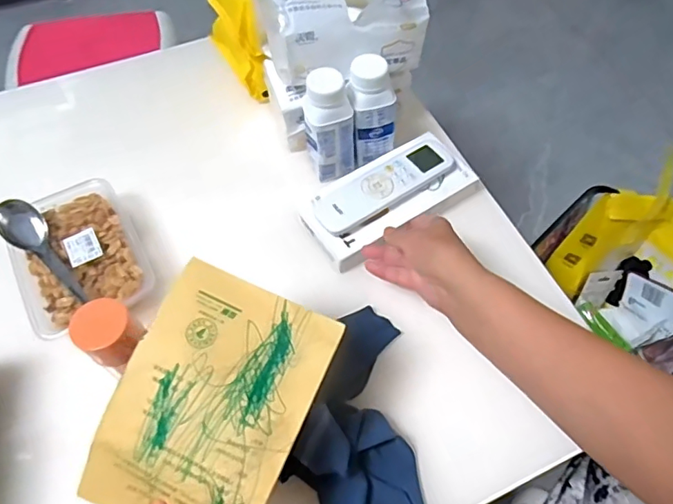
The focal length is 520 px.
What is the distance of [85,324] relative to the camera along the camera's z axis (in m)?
0.441

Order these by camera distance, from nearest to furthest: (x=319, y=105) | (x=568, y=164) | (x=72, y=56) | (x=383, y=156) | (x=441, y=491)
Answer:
(x=441, y=491) → (x=319, y=105) → (x=383, y=156) → (x=72, y=56) → (x=568, y=164)

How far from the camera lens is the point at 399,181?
56.1 cm

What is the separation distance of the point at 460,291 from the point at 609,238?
39.1cm

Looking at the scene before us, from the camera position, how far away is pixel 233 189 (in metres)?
0.648

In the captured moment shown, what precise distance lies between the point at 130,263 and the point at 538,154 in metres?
0.989

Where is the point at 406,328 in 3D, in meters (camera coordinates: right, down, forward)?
(0.070, 0.076, 0.518)

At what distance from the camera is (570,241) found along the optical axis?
75.1 centimetres

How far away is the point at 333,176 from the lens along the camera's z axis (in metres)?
0.618

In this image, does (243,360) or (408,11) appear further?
(408,11)

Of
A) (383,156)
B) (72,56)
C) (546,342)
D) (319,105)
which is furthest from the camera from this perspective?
(72,56)

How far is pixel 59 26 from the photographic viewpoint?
99.3 cm

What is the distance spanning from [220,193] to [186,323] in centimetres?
29.4

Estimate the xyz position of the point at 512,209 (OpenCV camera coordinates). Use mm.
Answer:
(392, -95, 1137)

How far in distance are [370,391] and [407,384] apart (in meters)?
0.036

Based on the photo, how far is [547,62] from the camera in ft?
4.257

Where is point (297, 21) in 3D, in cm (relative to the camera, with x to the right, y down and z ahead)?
(-3.8, -22.7, 51.1)

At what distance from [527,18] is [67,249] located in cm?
135.7

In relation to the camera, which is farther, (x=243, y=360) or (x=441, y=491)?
(x=441, y=491)

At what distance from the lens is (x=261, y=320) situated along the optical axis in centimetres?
38.9

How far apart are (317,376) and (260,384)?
40 millimetres

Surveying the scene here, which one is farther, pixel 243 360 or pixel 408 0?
pixel 408 0

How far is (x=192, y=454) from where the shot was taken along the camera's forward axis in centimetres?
35.8
